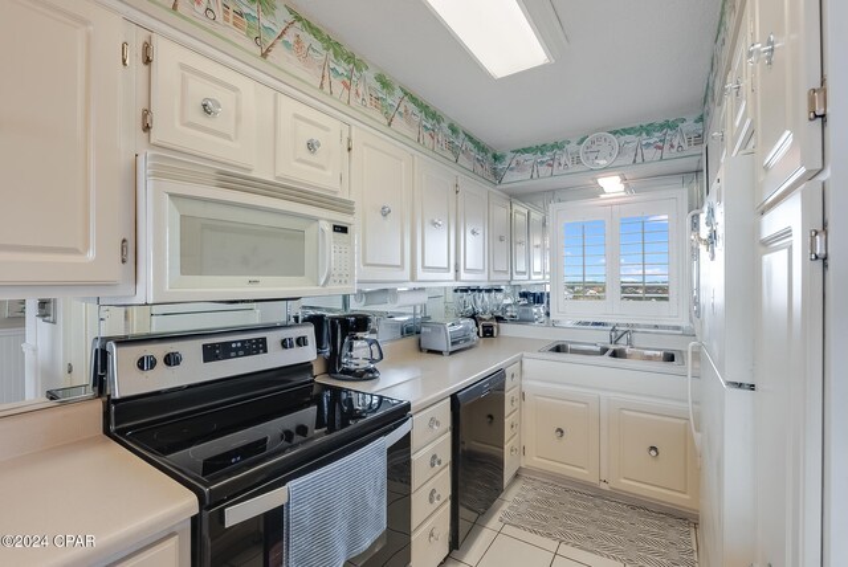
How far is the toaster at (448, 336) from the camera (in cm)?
248.4
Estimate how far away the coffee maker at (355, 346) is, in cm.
186.1
